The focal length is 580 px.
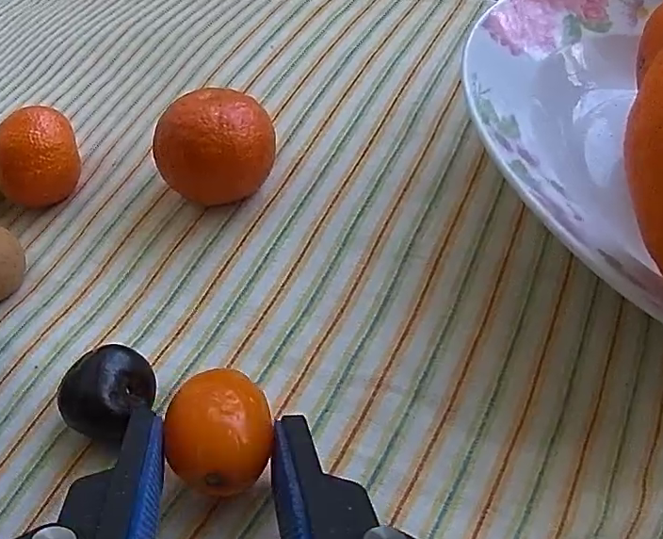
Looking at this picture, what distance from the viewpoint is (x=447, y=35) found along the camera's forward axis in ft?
0.781

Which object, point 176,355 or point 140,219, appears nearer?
point 176,355

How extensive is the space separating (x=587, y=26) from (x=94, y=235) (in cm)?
20.3

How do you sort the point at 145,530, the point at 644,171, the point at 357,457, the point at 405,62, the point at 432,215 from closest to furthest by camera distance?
the point at 145,530, the point at 644,171, the point at 357,457, the point at 432,215, the point at 405,62

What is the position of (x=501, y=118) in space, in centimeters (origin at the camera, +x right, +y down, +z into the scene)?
(5.1, -4.3, 16.0)

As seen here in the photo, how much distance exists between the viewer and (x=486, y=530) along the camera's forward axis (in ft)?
0.387

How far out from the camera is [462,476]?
0.417 feet

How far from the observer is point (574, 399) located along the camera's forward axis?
137 millimetres

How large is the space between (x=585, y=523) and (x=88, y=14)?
0.334 m

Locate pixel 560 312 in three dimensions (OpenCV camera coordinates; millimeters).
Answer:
(65, 11, 153)

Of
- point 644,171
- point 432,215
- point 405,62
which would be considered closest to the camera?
point 644,171

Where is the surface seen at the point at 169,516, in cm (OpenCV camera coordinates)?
(-3.6, 5.7, 12.2)

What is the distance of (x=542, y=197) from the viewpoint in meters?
0.137

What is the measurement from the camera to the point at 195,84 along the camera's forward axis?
0.748 feet

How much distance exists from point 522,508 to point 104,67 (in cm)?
25.1

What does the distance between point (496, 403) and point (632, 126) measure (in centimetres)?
7.3

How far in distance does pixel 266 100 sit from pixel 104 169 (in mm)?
68

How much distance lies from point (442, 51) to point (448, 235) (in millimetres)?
100

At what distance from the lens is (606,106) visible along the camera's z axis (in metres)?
0.193

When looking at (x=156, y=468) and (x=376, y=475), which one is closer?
(x=156, y=468)

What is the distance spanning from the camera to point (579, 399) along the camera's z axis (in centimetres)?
13.7

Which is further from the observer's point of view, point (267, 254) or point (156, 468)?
point (267, 254)

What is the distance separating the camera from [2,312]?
16.3 cm
